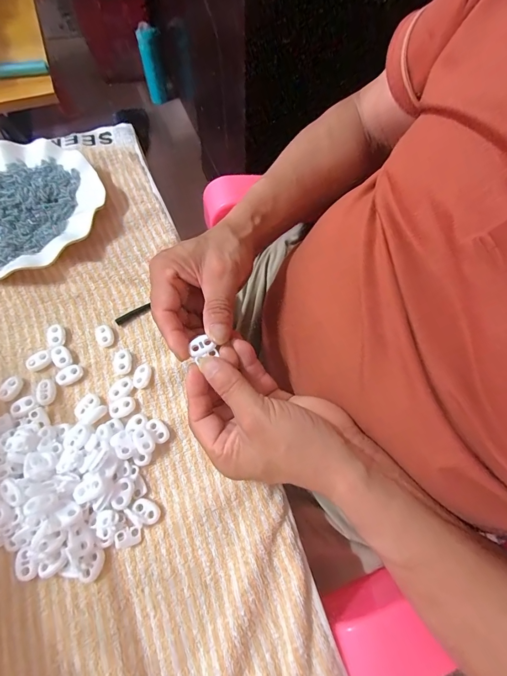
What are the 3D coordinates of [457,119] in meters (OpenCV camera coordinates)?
(0.128, -0.136, 0.213)

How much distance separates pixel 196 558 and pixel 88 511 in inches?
3.50

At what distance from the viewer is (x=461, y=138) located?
213 millimetres

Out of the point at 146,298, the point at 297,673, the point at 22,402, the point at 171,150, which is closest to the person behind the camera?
the point at 297,673

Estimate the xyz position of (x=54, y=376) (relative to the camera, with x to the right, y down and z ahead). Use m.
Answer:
(-0.179, 0.034, 0.306)

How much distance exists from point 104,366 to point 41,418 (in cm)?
6.5

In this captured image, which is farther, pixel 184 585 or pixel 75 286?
pixel 75 286

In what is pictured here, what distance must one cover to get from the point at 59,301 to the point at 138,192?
160 mm

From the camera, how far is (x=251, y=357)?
272mm

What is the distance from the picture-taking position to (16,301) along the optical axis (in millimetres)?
336

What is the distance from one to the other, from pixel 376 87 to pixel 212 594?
487 mm

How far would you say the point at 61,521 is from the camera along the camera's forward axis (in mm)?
239

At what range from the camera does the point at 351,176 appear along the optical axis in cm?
36.0

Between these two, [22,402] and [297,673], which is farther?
[22,402]

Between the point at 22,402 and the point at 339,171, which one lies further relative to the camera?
the point at 339,171

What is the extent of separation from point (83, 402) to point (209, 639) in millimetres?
200

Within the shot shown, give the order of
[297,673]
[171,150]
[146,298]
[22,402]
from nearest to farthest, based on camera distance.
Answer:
1. [297,673]
2. [22,402]
3. [146,298]
4. [171,150]

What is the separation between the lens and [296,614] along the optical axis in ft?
0.779

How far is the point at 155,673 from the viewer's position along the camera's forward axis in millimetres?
228

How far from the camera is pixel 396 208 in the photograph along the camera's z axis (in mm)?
247

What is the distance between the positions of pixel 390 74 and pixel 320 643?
0.456 metres

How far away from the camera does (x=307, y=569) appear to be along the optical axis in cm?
25.5

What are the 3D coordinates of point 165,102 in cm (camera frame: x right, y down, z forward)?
(-32.8, -87.6, 126.8)
